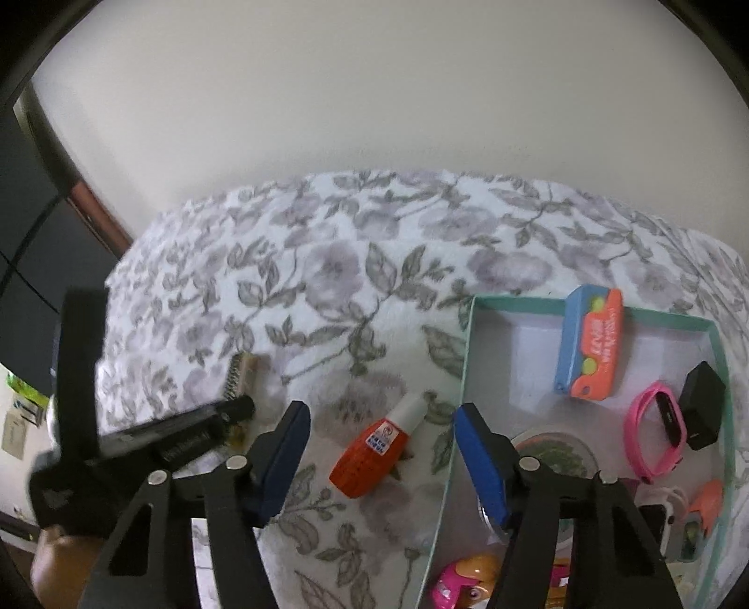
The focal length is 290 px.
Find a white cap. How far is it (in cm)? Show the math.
Pixel: (407, 412)
Opposite edges: (399, 402), (421, 421)
Apparent span = sqrt((421 - 399)^2 + (421 - 402)^2) = 29 px
Real span ≈ 1.8 cm
Distance = focal length * real span / apparent span = 290 * 1.8 / 29 = 18.0 cm
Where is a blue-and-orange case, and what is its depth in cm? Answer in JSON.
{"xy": [592, 347], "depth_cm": 13.4}
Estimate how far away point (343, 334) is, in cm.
22.4
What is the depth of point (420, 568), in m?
0.125
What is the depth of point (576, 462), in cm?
11.0
